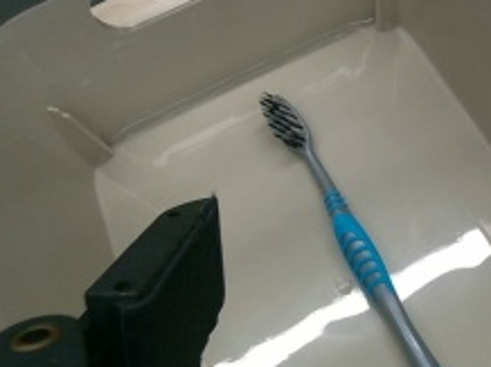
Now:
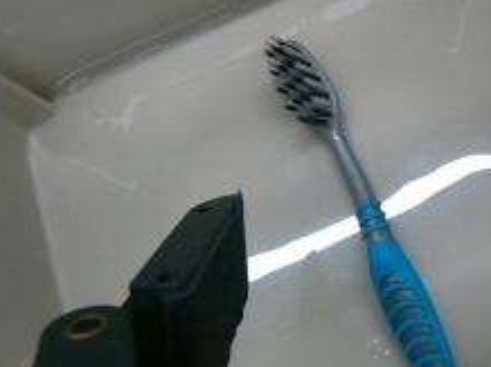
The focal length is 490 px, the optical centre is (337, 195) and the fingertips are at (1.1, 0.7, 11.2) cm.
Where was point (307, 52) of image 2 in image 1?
[287, 102]
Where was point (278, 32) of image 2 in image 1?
[267, 90]
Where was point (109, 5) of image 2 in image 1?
[155, 80]
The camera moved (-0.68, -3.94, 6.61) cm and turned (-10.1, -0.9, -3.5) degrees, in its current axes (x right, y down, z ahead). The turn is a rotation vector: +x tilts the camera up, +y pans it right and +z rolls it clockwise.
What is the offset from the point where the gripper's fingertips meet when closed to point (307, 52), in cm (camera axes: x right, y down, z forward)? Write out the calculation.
In image 1: (287, 102)
Lens distortion: small
Corrected for the turn = (287, 102) rotated by (10.1, 0.9, 3.5) degrees = (301, 6)
Disparity in y = 6 - 52 = -46 px
Pixels from centre = 6 - 195 = -189 px
Depth = (focal length × move down - pixels from centre × move ahead) / disparity = (490 × (-3.94) - (-189) × 6.61) / (-46) = (-1930.6 - (-1249.29)) / (-46) = -681.31 / (-46) = 14.8 cm
Right of the camera = (x - centre x) × depth / focal length = (307 - 337) × 14.8 / 490 = -0.9 cm
Down from the camera = (y - centre y) × depth / focal length = (52 - 195) × 14.8 / 490 = -4.3 cm
Offset = (right, down, depth) - fingertips = (-0.9, -4.3, 14.8) - (1.1, 0.7, 11.2) = (-2.0, -5.0, 3.6) cm
Between the fingers? no
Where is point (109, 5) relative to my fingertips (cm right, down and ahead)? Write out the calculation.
In image 1: (155, 80)
Lens distortion: small
Corrected for the turn = (155, 80) rotated by (10.1, 0.9, 3.5) degrees = (163, -27)
Disparity in x = 163 - 109 = 54 px
Pixels from centre = 163 - 337 = -174 px
Depth = (focal length × move right - pixels from centre × move ahead) / disparity = (490 × (-0.68) - (-174) × 6.61) / 54 = (-333.2 - (-1150.14)) / 54 = 816.94 / 54 = 15.1 cm
Right of the camera = (x - centre x) × depth / focal length = (109 - 337) × 15.1 / 490 = -7.0 cm
Down from the camera = (y - centre y) × depth / focal length = (5 - 195) × 15.1 / 490 = -5.9 cm
Offset = (right, down, depth) - fingertips = (-7.0, -5.9, 15.1) - (1.1, 0.7, 11.2) = (-8.1, -6.6, 3.9) cm
Between the fingers? no
